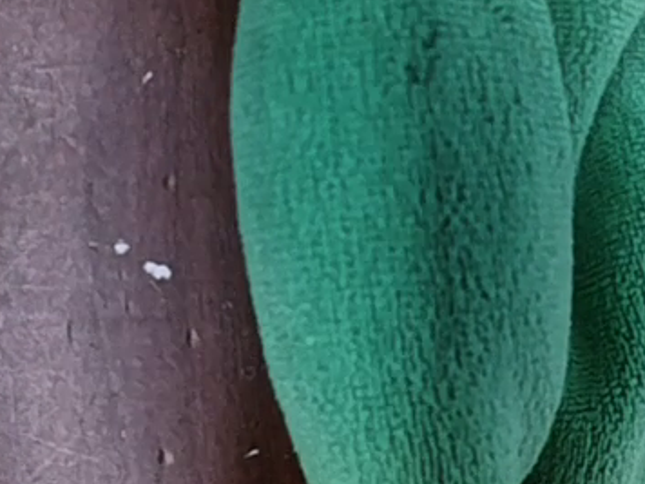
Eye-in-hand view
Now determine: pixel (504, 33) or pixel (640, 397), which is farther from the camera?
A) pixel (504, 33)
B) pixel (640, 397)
B
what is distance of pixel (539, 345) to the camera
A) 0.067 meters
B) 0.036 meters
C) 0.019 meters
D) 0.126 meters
A
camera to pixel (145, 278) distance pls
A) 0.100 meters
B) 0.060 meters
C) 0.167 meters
A
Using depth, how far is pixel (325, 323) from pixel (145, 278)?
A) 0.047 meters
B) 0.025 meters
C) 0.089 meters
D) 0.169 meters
A
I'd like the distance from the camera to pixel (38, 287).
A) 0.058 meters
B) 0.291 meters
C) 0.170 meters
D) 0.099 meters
D
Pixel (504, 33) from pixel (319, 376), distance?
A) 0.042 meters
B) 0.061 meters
A
